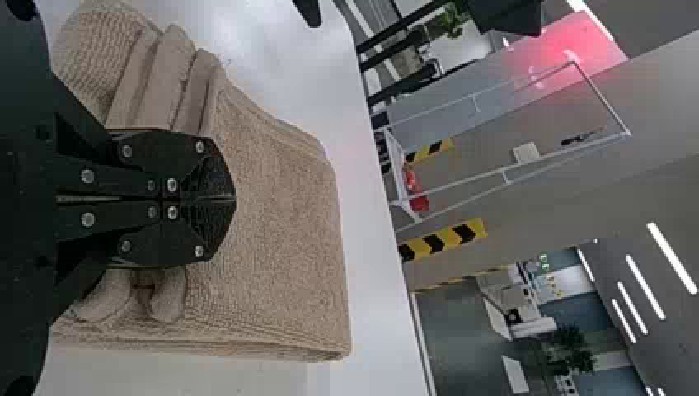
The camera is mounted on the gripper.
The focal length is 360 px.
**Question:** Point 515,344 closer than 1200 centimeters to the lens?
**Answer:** yes

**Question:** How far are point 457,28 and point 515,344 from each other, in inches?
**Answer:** about 315.3 inches

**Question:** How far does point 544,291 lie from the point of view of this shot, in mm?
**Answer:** about 12056 millimeters

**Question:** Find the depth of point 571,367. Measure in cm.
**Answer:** about 1137.9 centimeters

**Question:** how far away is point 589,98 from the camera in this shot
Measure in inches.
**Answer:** about 79.5 inches

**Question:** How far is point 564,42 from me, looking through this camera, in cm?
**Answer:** about 223.1 centimeters

